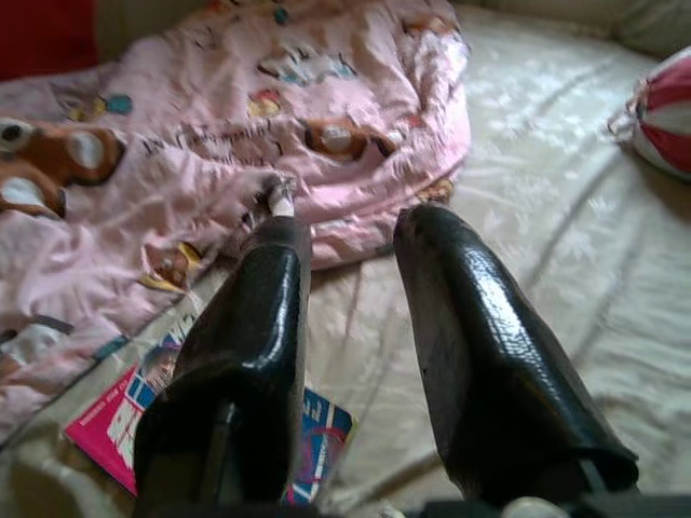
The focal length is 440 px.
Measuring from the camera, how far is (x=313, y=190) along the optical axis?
0.59m

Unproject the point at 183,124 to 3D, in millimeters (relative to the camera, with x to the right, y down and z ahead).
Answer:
(-238, -194, 636)

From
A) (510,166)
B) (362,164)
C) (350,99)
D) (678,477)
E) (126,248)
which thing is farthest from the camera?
(350,99)

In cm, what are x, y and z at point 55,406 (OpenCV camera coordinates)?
(-27.0, 14.0, 40.3)

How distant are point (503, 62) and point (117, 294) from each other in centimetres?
97.7

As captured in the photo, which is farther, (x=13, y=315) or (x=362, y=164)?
(x=362, y=164)

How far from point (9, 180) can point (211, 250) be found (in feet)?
0.83

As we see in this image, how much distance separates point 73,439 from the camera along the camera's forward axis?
0.38m

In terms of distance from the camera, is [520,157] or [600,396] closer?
[600,396]

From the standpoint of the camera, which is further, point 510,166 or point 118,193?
point 510,166

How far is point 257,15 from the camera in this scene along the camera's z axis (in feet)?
3.46

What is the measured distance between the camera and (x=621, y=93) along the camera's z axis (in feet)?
3.07

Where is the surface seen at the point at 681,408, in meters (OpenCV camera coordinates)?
(0.348, 0.157, 0.444)

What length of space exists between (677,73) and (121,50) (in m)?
1.05

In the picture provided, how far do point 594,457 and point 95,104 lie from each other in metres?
0.83

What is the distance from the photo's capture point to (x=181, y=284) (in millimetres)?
493

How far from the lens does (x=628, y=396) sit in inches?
17.69

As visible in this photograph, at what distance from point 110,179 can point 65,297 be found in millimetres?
174

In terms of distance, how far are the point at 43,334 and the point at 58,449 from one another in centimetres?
11.6

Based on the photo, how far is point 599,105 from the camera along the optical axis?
0.89 meters

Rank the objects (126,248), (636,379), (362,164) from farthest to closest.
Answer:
1. (362,164)
2. (126,248)
3. (636,379)

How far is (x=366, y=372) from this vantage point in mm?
450

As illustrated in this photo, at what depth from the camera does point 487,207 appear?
25.34 inches
